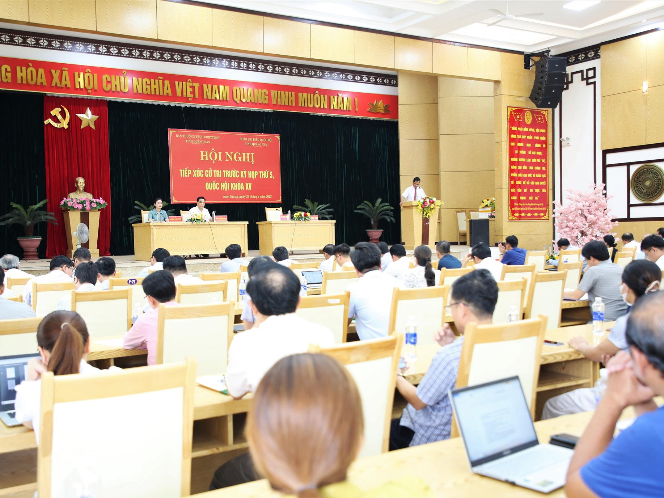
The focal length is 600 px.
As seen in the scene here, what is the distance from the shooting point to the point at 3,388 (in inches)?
80.1

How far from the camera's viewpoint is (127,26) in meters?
8.51

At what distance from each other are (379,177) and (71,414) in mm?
13643

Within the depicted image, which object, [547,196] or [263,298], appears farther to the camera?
[547,196]

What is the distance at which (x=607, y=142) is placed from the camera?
11970mm

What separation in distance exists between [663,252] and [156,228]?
691cm

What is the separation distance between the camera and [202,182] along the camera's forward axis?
1225cm

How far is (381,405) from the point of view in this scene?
1990mm

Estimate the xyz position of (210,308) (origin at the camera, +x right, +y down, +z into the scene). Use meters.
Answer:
(-0.62, 0.30, 3.03)

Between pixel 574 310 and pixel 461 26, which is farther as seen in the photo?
pixel 461 26

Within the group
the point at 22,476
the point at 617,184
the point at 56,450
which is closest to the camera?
the point at 56,450

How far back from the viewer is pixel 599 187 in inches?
434

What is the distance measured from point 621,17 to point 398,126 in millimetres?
5004

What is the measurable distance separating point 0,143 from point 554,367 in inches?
413

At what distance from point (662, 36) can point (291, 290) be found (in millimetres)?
11640

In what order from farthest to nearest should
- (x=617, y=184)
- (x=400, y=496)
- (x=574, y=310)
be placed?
(x=617, y=184), (x=574, y=310), (x=400, y=496)

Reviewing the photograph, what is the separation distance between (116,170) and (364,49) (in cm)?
525

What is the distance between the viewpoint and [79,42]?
34.0 feet

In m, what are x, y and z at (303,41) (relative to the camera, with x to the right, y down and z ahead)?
(-0.47, -3.43, 9.95)

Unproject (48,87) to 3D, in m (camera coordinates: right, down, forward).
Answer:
(-4.82, -2.74, 10.16)

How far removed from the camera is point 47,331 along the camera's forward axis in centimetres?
196

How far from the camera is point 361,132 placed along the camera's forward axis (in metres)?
14.5

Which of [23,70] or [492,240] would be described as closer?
[23,70]
